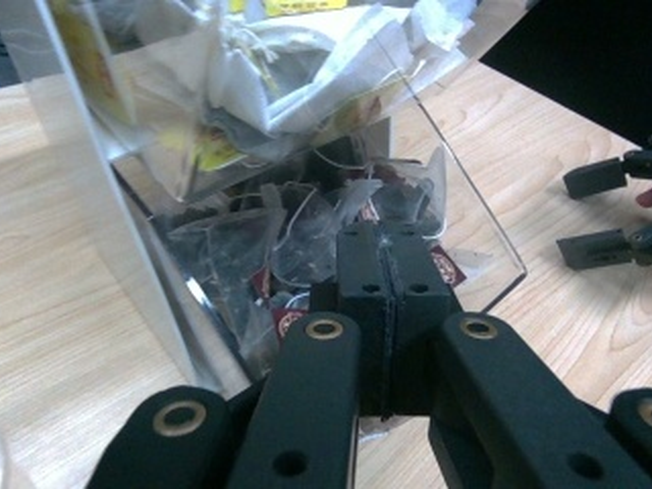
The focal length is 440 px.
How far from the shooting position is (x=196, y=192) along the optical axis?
0.426 ft

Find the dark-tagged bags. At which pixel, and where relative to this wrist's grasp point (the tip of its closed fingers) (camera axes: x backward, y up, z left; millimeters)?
(241,239), offset (-56, 10, 44)

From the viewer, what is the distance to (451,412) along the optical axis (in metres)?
0.074

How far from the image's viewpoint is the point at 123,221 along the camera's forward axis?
159 mm

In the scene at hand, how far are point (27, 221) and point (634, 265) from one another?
417 mm

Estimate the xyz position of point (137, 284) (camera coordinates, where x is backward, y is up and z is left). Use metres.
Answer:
(-0.208, -0.019, 0.088)

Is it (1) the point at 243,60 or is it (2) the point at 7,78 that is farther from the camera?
(2) the point at 7,78

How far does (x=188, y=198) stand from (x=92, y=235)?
16.9 cm

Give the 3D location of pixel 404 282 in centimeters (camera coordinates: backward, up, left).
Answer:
(-8.5, -0.7, -1.5)

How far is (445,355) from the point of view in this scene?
0.073m

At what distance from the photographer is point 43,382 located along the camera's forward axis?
22.1 cm

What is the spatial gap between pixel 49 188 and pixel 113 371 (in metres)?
0.158

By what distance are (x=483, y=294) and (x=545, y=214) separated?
18.8cm

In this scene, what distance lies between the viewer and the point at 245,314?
16.4 centimetres

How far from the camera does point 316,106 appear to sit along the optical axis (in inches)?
4.66

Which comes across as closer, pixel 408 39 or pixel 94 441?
pixel 408 39

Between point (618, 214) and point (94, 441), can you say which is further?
point (618, 214)

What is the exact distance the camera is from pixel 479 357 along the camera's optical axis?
0.218ft
